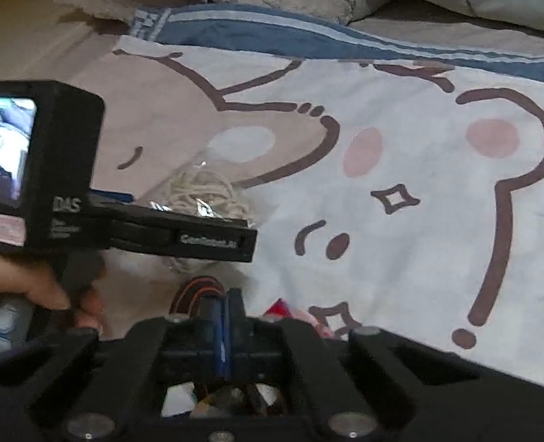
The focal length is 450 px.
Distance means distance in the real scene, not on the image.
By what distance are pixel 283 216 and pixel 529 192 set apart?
0.184 meters

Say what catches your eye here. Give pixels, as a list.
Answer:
- red packet (285,308)
- orange-and-black band (198,287)

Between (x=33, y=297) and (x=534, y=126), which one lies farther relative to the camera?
(x=534, y=126)

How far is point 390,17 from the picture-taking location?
55.3cm

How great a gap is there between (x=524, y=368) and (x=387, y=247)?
123 millimetres

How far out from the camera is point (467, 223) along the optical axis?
0.928 ft

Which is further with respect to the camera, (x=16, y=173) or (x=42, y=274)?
(x=42, y=274)

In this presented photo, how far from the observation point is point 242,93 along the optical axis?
446mm

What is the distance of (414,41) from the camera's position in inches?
19.10

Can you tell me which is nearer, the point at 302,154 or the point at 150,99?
the point at 302,154

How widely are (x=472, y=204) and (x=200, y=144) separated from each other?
0.251 metres

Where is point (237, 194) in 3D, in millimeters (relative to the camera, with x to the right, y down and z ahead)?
(-27, -21, 353)

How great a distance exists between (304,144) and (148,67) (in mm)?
246

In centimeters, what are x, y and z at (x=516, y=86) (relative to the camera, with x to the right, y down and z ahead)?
(21.3, -11.0, 33.0)

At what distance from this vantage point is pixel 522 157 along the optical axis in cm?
29.5

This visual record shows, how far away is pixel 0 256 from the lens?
17.5 centimetres

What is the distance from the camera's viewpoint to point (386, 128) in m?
0.356

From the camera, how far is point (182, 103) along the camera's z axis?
45.7 centimetres
